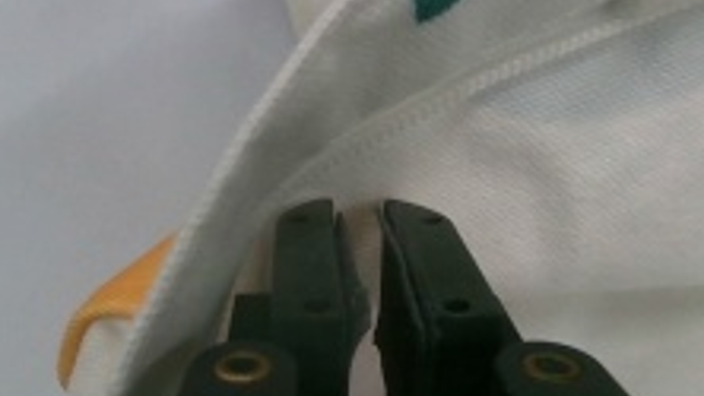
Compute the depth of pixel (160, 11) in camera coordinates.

around 21.6 centimeters

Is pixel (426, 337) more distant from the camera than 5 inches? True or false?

false

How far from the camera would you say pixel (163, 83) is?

around 20.3 centimeters

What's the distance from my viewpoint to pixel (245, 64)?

around 21.2 centimeters

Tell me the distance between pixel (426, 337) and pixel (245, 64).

around 15.4 centimeters

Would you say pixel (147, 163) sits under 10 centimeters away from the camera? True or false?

false

